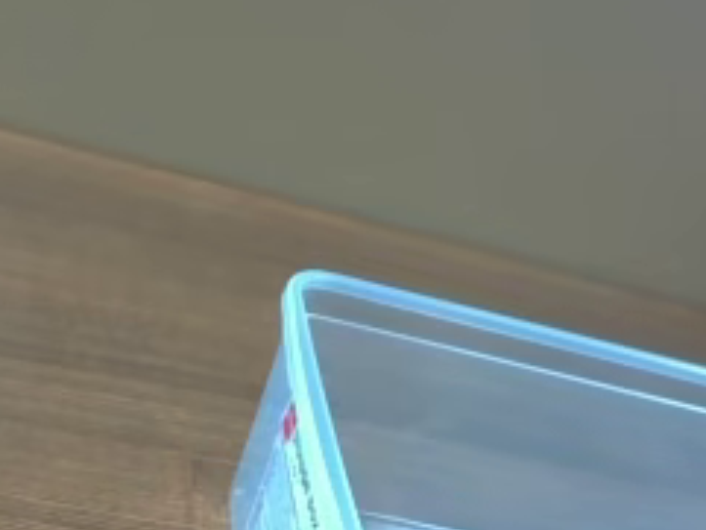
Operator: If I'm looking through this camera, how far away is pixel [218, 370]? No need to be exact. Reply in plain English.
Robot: The camera depth at pixel [218, 370] is 17 inches.
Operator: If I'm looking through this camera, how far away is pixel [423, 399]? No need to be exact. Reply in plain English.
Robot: The camera depth at pixel [423, 399] is 15 inches.
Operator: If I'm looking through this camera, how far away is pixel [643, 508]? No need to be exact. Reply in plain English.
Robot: The camera depth at pixel [643, 508] is 16 inches.
